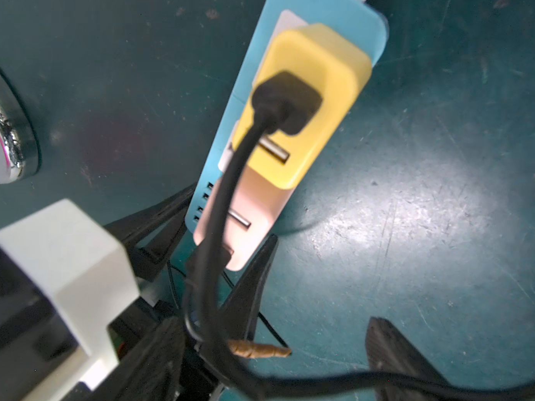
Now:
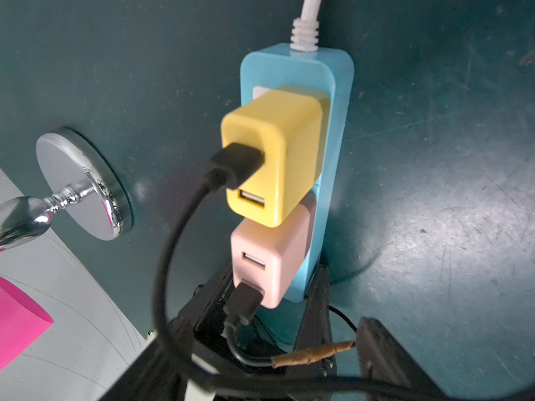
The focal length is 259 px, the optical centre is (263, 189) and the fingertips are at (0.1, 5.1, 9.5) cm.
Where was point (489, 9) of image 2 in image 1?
out of view
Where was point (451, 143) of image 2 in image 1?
[417, 88]
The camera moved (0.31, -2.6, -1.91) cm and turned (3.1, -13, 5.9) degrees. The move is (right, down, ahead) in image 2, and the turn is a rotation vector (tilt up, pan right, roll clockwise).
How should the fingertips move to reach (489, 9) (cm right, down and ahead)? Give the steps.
Same point in image 1: out of view, so can't triangulate
Depth ≈ 9.9 cm
Right of the camera ≈ 8.7 cm
Down from the camera ≈ -6.4 cm
Offset = (right, down, depth) − fingertips = (8.7, -6.4, 9.9) − (0.1, 5.1, 9.5) = (8.6, -11.5, 0.4) cm
Would the fingertips close on that exact spot? no
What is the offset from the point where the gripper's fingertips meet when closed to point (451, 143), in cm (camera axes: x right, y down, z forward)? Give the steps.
Same point in image 1: (417, 88)
Lens distortion: small
With the camera's turn undone = (417, 88) rotated by (-3.1, 13, -5.9) degrees = (492, 67)
Shift in y = 67 − 143 = -76 px
Pixels from centre = 67 − 189 = -122 px
Depth = (focal length × move down − pixels from centre × move ahead) / shift = (259 × (-2.6) − (-122) × (-1.91)) / (-76) = (-673.4 − 233.02) / (-76) = -906.42 / (-76) = 11.9 cm
Right of the camera = (x − centre x) × depth / focal length = (451 − 263) × 11.9 / 259 = 8.6 cm
Down from the camera = (y − centre y) × depth / focal length = (143 − 189) × 11.9 / 259 = -2.1 cm
Offset = (right, down, depth) − fingertips = (8.6, -2.1, 11.9) − (0.1, 5.1, 9.5) = (8.5, -7.2, 2.4) cm
Would the fingertips close on that exact spot? no
